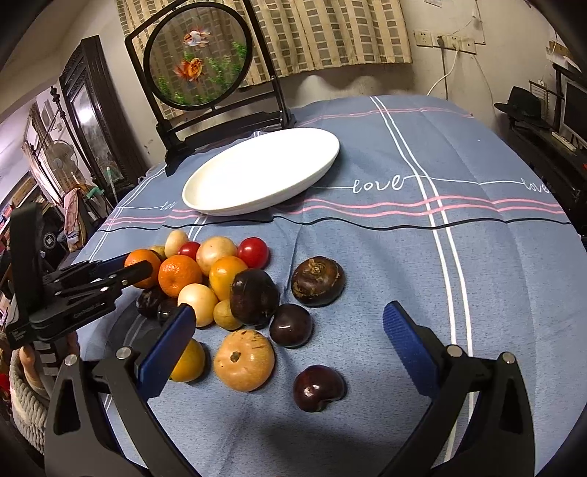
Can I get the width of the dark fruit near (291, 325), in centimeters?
2.9

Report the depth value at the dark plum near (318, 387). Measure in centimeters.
11.1

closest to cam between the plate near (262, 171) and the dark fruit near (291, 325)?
dark fruit

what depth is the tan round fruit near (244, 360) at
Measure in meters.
0.129

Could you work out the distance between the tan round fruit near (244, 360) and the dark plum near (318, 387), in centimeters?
5.0

